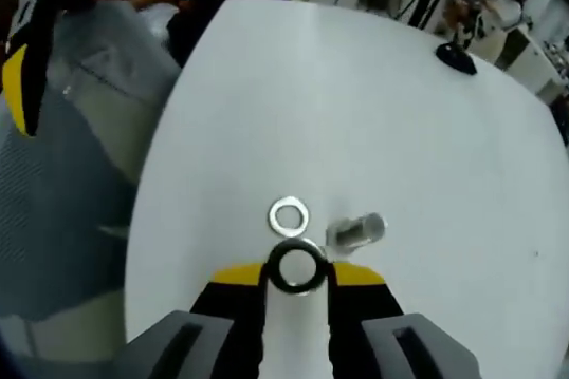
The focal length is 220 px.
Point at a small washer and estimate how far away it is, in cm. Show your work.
Position in the image: (290, 201)
Opposite edges: (274, 202), (303, 232)
Span in pixels = sqrt((303 - 274)^2 + (232 - 202)^2) = 42 px
Actual span ≈ 3.6 cm
Depth = focal length * actual span / span in pixels = 220 * 3.6 / 42 = 18.9 cm
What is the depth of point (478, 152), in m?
0.24
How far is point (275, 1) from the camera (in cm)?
35.0
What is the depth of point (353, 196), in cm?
20.5
